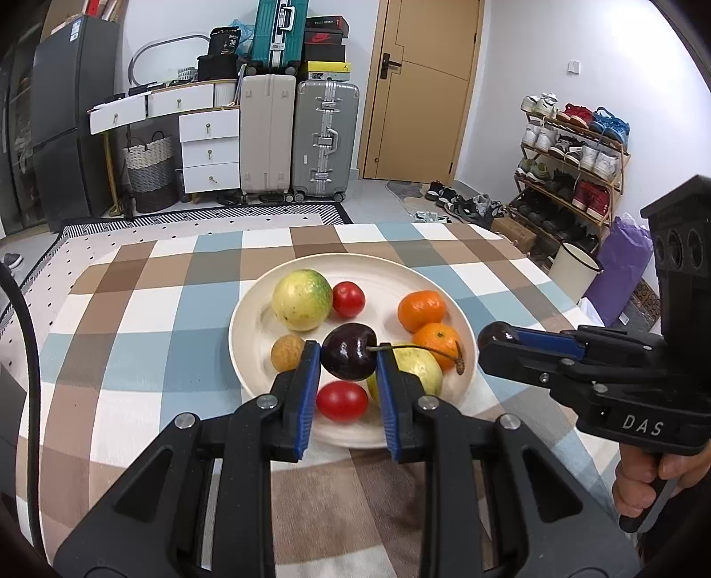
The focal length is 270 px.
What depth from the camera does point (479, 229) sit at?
0.576 metres

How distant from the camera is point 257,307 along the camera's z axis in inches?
10.78

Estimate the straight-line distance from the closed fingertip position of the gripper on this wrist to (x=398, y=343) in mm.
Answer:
149

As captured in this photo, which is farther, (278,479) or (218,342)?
(218,342)

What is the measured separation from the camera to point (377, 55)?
1.955 meters

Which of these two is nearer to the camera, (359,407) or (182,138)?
(359,407)

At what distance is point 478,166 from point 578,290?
2.132m

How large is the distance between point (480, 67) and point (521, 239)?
7.436ft

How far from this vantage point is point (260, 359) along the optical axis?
23.9 cm

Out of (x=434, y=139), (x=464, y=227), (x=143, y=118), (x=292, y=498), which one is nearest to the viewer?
(x=292, y=498)

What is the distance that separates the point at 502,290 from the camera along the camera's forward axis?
15.50 inches

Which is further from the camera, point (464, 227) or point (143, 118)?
point (143, 118)

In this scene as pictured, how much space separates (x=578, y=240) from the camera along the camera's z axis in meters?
1.307

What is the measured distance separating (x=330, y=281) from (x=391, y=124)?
2.762 m

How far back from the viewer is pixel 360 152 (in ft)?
8.670

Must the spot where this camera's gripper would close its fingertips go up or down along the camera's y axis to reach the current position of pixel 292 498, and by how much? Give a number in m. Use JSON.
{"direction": "down", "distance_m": 0.124}

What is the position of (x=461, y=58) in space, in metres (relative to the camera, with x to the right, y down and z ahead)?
(1.250, -2.434, 2.076)

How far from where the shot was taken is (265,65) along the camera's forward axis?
1203mm

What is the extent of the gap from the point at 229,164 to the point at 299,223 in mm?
638

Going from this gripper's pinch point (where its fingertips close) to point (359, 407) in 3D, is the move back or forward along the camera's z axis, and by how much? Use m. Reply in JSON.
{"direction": "forward", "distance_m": 0.060}

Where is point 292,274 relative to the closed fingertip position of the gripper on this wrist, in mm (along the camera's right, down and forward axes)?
(-53, -40, 126)

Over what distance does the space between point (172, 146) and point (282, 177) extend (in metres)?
0.898

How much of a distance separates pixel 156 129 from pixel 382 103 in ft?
6.943

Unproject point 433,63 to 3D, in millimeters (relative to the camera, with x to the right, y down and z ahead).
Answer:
(889, -2258, 2093)

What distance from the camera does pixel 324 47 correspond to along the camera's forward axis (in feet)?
4.346

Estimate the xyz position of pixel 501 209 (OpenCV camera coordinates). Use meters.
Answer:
(1.375, -0.631, 2.120)

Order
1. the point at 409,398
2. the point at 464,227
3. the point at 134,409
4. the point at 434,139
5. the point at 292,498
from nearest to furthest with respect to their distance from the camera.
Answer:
1. the point at 409,398
2. the point at 292,498
3. the point at 134,409
4. the point at 464,227
5. the point at 434,139
